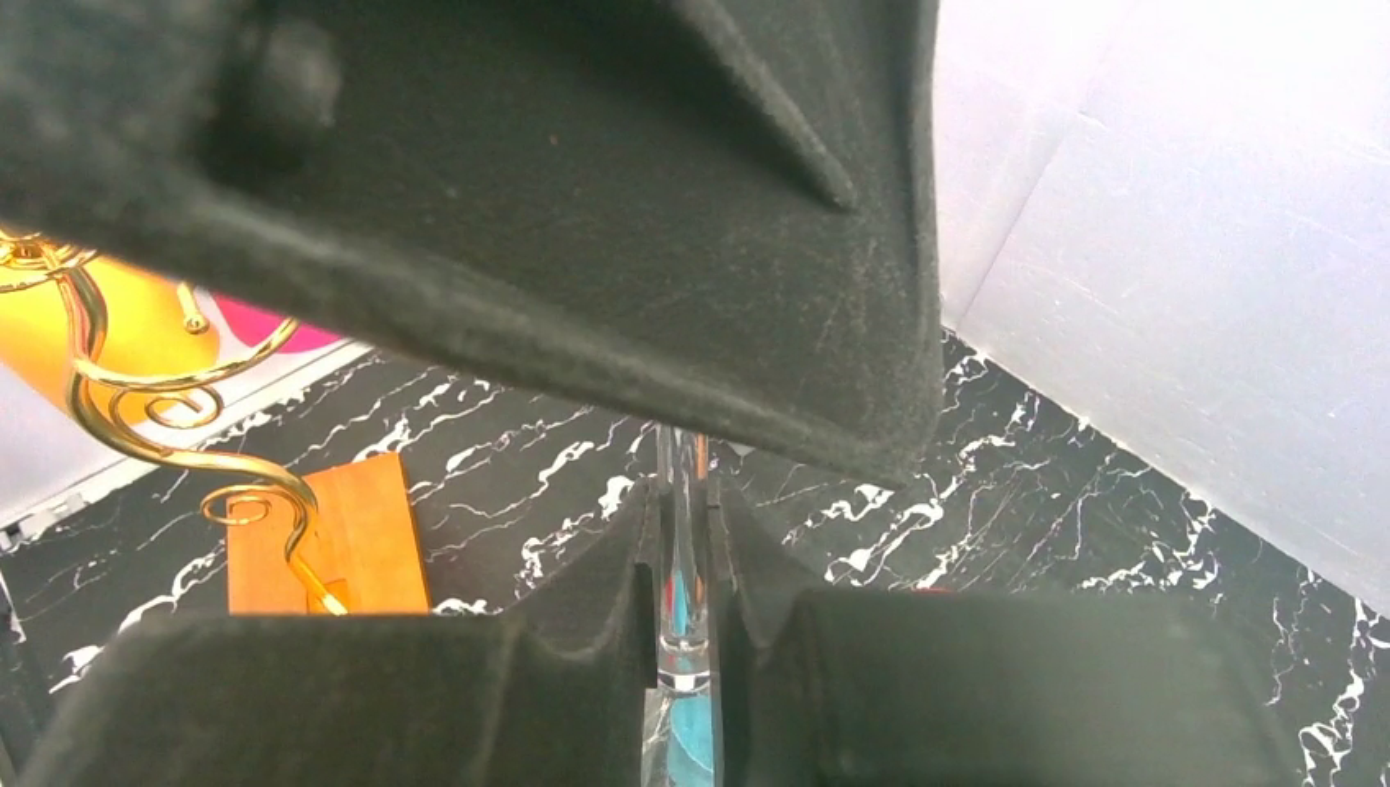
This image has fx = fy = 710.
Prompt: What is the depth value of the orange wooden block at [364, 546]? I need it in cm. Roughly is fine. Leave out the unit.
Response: 49

